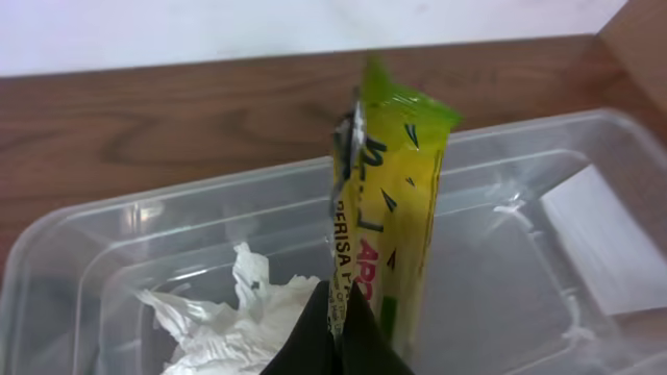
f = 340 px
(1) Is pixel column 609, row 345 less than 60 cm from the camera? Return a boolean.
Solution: True
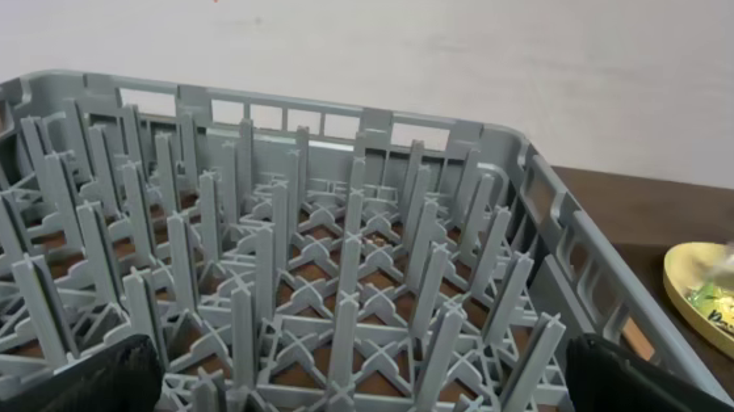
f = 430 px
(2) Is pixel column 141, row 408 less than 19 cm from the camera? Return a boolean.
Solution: True
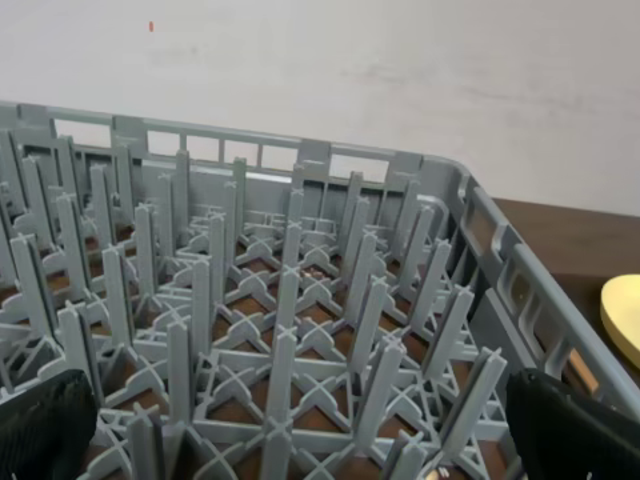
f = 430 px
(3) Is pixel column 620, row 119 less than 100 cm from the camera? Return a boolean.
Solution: True
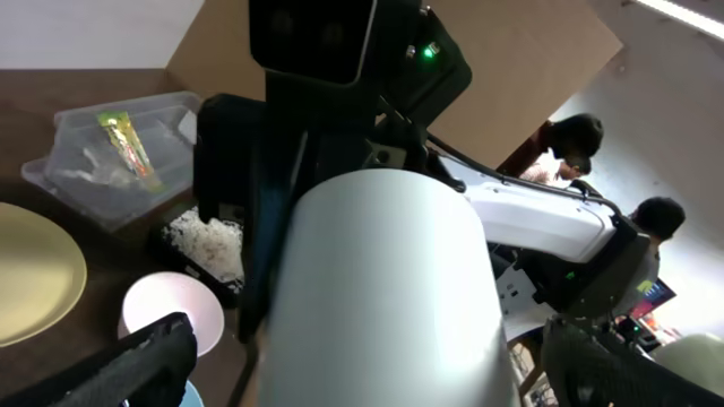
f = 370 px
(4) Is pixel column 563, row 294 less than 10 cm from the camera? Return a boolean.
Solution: False
